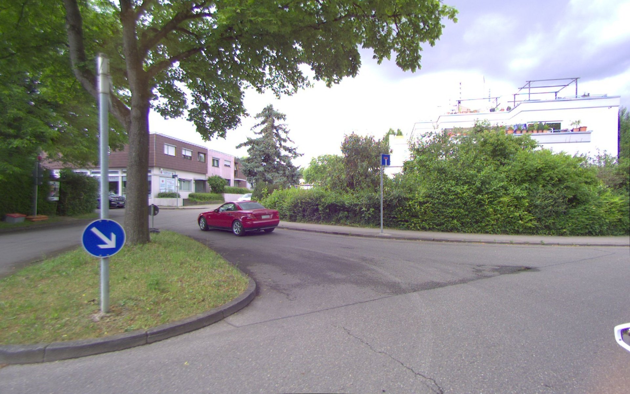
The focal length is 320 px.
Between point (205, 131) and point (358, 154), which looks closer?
point (205, 131)

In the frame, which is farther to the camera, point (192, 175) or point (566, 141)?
point (192, 175)

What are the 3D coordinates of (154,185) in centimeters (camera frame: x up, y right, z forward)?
(136, -1661, 3281)

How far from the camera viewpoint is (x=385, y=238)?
1129 centimetres

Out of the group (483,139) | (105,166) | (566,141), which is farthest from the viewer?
(105,166)

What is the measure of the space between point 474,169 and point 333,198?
6.29 metres

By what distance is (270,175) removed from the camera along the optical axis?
76.3ft

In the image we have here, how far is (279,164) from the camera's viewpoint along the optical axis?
2441cm

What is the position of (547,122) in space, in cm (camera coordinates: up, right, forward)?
(592, 1841, 2586)

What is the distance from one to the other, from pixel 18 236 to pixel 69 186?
31.9 ft

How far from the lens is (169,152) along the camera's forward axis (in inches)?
1371

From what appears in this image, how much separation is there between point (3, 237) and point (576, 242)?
19081mm

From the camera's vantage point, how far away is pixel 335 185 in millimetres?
16458

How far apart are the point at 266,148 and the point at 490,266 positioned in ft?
62.8

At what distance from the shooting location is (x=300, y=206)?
16552mm

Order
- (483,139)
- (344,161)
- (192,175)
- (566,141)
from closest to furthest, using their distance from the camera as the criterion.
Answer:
(483,139), (344,161), (566,141), (192,175)

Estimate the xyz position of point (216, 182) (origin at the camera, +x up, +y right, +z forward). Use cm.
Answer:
(205, -1240, 3970)

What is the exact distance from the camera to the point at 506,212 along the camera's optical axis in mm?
12894

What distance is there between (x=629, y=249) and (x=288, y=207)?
13.1m

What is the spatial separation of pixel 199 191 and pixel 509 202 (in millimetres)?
31241

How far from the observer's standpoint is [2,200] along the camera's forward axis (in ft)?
48.1

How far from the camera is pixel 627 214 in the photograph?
1402 cm

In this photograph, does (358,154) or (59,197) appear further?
(59,197)
